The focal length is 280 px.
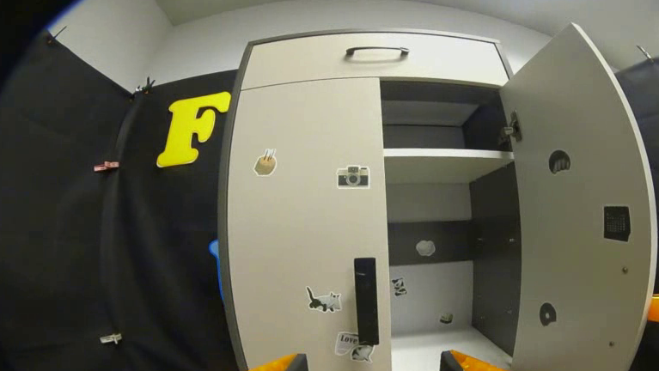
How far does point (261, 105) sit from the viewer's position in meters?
0.475

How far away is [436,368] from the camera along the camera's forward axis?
1.286 feet

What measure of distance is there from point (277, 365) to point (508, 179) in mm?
516

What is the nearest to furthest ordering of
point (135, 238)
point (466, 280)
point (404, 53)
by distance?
point (404, 53) → point (466, 280) → point (135, 238)

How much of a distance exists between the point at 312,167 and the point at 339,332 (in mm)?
297

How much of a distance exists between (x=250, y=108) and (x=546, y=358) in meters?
0.677

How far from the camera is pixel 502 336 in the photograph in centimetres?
41.3

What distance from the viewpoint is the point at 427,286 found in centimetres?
65.0

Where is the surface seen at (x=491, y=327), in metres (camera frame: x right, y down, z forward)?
(0.370, 0.367, 0.475)

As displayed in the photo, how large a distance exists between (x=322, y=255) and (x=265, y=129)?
0.258 meters

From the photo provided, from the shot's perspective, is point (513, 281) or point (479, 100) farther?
point (479, 100)

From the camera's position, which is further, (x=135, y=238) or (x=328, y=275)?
(x=135, y=238)

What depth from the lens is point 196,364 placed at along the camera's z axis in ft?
2.389

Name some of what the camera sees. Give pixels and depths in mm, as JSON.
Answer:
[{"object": "shoe cabinet", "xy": [373, 57], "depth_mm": 479}]

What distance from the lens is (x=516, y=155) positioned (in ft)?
1.269

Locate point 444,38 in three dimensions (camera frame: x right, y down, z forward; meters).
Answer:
(0.226, -0.379, 0.484)

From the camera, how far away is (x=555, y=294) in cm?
25.0

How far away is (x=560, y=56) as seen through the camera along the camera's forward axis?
225mm
